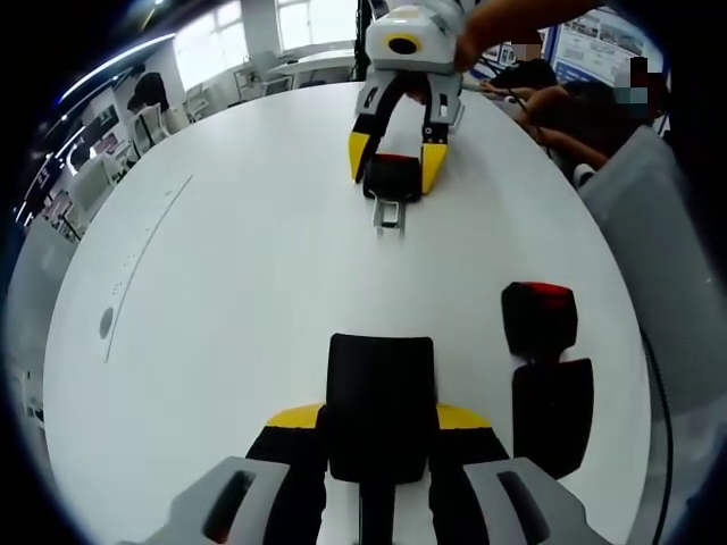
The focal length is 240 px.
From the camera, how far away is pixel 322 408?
9.8 centimetres

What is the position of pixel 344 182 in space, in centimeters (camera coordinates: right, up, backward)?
(-3.0, 10.7, -21.6)

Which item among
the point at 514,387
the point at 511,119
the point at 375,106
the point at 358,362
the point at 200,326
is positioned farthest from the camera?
the point at 511,119

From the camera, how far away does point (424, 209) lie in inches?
7.69

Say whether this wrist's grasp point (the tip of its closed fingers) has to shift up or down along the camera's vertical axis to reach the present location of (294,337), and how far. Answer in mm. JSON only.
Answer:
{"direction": "up", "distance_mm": 30}

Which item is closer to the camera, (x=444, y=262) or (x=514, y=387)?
(x=514, y=387)

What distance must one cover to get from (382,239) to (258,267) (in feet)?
0.323

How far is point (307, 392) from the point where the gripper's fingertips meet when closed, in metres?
0.044

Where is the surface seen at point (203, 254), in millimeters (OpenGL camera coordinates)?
(-158, 34, -180)

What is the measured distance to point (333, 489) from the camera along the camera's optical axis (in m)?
0.099

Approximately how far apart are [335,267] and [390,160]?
0.108m

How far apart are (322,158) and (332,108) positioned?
8.15 inches

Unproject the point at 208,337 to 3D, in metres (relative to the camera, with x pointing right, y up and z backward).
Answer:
(-0.121, -0.033, -0.143)

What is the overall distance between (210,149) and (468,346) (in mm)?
493

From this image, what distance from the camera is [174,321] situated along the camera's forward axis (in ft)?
0.485

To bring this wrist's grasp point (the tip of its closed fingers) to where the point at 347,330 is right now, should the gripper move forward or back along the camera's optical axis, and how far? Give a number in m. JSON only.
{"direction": "forward", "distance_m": 0.030}

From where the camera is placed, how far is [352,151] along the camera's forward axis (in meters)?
0.197

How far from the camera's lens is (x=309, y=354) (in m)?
0.138

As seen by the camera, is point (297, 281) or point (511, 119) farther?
point (511, 119)

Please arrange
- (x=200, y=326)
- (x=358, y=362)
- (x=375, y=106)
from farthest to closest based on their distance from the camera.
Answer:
(x=375, y=106) > (x=200, y=326) > (x=358, y=362)

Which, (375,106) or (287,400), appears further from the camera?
(375,106)

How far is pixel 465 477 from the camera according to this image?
0.168 feet

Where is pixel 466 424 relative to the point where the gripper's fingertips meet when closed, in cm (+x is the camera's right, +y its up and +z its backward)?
(3.3, 0.5, 3.4)

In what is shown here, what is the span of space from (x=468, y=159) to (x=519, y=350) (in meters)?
0.227

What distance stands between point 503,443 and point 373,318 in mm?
115

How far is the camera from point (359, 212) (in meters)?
0.194

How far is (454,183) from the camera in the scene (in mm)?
215
